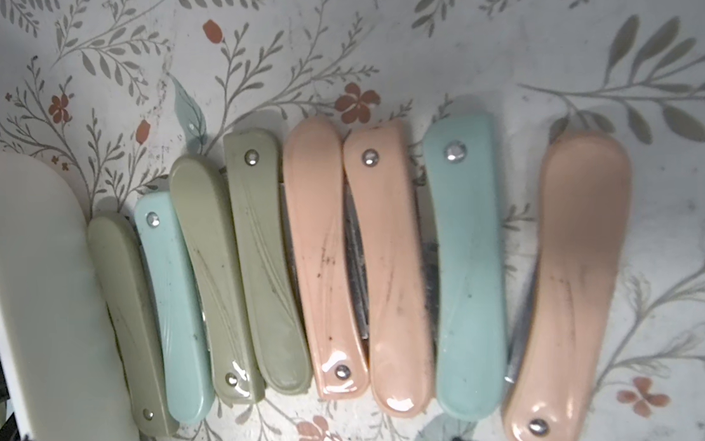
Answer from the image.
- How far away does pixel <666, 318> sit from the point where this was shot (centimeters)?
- 15.7cm
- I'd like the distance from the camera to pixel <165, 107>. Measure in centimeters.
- 17.1cm
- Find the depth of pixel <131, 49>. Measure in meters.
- 0.170m
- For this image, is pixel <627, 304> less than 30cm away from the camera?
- Yes
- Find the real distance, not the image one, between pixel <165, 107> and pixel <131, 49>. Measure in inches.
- 1.1in
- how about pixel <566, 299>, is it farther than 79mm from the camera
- Yes
